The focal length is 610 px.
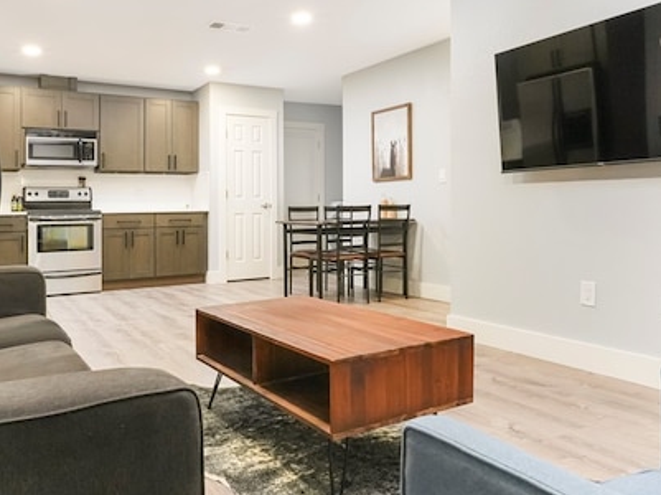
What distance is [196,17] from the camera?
4.90 meters

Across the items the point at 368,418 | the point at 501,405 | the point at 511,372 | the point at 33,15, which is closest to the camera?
the point at 368,418

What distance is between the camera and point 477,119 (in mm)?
4129

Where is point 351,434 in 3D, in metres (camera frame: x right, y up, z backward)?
(0.06, -0.54, -1.73)

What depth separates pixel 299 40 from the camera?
5691mm

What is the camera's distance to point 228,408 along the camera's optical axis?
258cm

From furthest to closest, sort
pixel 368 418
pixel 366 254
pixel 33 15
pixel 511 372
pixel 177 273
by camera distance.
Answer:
1. pixel 177 273
2. pixel 366 254
3. pixel 33 15
4. pixel 511 372
5. pixel 368 418

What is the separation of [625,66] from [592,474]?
201 cm

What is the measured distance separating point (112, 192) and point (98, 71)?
1425 millimetres

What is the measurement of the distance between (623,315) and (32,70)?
604 centimetres

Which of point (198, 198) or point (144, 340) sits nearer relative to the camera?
point (144, 340)

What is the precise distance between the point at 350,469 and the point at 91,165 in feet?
18.7

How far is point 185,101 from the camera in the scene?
24.4ft

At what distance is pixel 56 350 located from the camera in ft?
5.89

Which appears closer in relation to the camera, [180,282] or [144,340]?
[144,340]

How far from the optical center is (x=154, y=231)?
6.94 metres

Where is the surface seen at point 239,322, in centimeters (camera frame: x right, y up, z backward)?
(-35, -29, -227)

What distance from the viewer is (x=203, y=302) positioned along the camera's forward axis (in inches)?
225

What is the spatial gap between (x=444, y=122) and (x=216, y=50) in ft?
7.39

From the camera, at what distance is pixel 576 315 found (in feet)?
11.6

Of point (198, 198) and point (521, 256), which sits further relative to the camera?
point (198, 198)

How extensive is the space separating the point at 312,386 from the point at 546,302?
6.67ft

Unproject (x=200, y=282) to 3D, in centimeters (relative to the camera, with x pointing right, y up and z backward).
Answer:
(-161, -44, -735)
